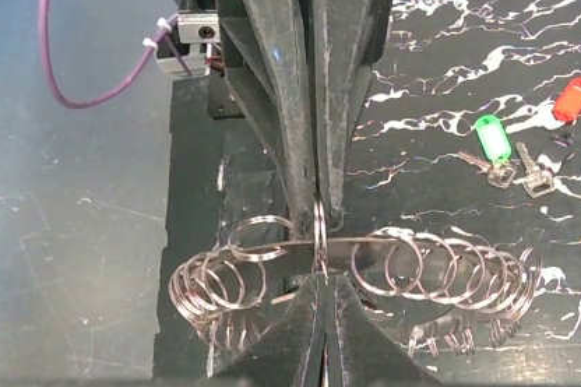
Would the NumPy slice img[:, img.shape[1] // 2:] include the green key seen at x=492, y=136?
yes

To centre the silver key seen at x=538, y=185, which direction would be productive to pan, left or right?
right

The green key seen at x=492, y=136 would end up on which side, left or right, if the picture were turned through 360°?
right

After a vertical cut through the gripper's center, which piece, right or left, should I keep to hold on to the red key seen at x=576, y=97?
right

